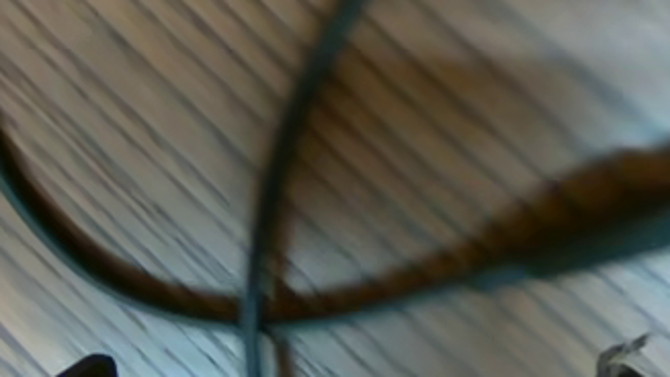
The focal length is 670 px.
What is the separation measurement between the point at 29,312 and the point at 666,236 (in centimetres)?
12.1

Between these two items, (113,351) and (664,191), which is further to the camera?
(113,351)

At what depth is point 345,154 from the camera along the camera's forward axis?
0.384 ft

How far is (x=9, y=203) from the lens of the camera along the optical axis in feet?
0.425

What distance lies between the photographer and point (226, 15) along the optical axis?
11.4cm

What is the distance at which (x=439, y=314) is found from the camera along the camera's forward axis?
0.122 metres

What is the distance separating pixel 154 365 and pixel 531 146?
0.274 feet

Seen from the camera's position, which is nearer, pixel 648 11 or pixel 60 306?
pixel 648 11

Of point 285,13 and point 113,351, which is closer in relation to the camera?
point 285,13

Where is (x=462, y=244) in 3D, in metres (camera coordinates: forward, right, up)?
(0.118, 0.023, -0.010)

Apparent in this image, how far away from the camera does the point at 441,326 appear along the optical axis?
12.3 centimetres

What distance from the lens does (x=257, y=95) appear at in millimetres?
117

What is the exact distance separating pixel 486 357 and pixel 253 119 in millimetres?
61

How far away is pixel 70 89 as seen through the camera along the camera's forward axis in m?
0.122

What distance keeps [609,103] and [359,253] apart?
50 mm

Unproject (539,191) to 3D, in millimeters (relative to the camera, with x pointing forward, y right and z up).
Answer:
(114, 36, 0)

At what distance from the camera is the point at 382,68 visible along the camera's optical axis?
11.2 cm

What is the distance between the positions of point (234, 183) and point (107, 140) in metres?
0.025

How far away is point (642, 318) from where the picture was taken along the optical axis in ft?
0.385

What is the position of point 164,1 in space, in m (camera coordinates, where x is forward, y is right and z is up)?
(0.115, -0.029, 0.033)

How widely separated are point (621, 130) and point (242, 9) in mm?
67
